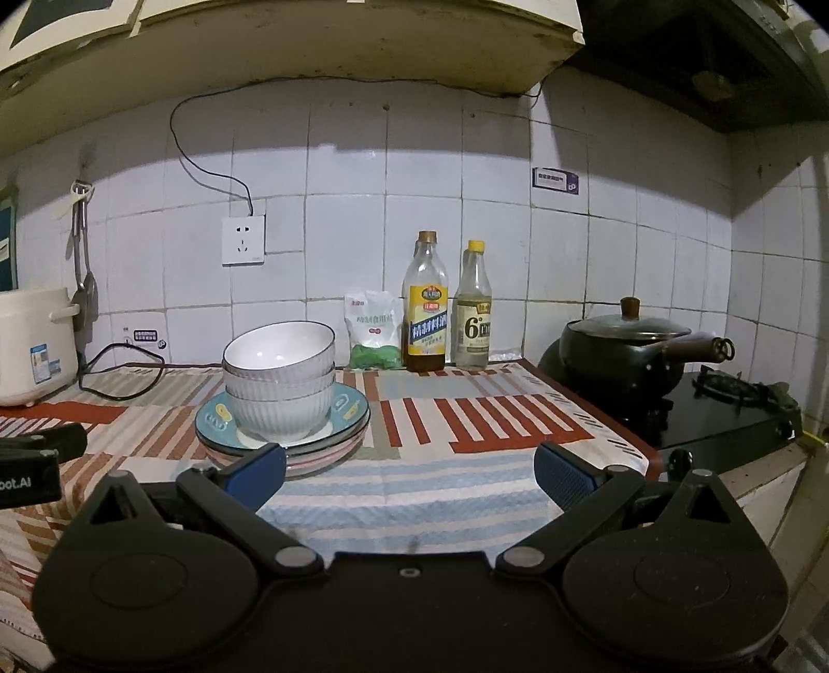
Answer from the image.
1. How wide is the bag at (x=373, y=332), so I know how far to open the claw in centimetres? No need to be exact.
About 10 cm
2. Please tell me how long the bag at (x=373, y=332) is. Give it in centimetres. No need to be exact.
About 15 cm
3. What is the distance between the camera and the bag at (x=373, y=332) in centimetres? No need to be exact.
About 72 cm
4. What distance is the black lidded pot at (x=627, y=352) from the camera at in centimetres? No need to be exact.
About 56 cm
